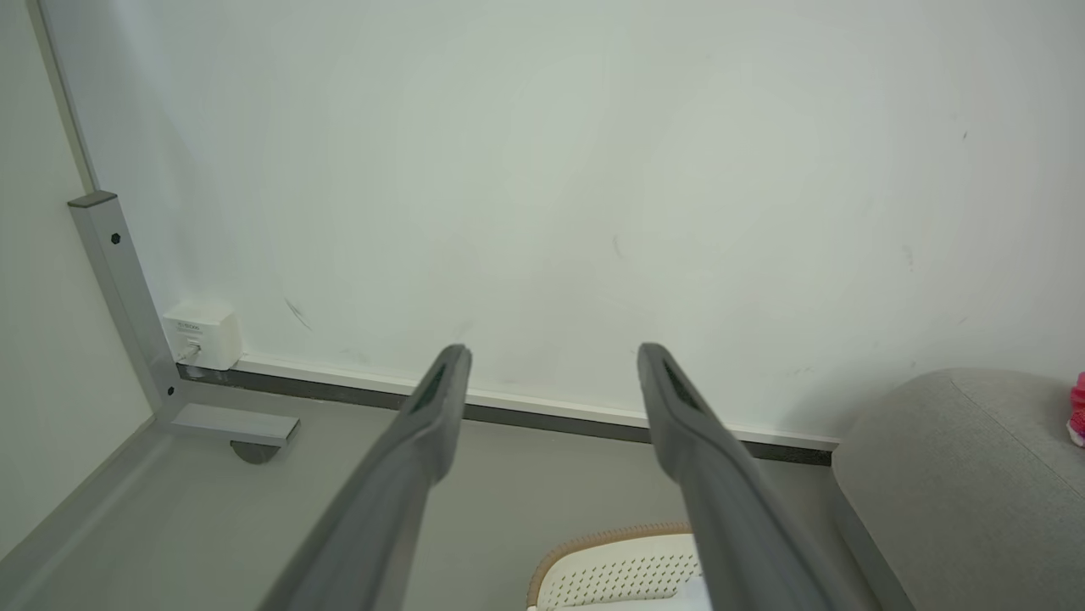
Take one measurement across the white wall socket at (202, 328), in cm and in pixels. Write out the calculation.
True span ≈ 9.6 cm
Endpoints: (202, 303), (202, 367)
Apparent span = 367 − 303 = 64 px
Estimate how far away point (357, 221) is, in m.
0.54
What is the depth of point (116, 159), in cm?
50.0
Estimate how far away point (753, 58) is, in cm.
44.6
